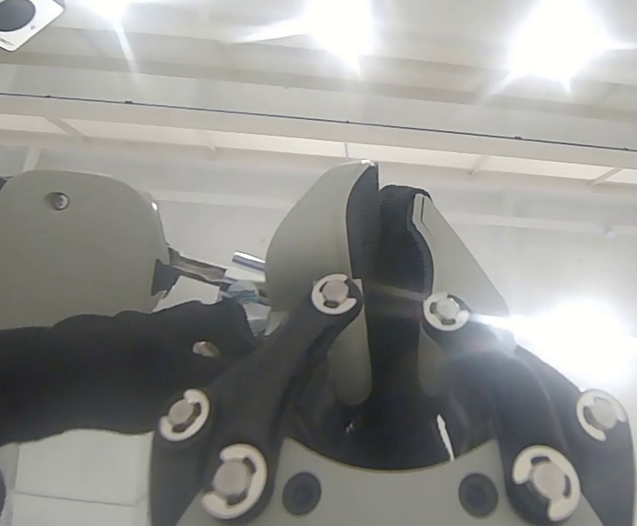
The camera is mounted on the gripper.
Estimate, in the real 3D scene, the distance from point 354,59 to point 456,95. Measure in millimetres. ~1296 millimetres
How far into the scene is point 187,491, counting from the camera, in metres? ~0.074 metres
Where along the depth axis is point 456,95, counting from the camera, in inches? ~180.5 inches
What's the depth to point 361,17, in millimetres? ~4364 millimetres
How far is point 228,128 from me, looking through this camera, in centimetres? ~501.4 centimetres
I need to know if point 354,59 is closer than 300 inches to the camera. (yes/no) yes
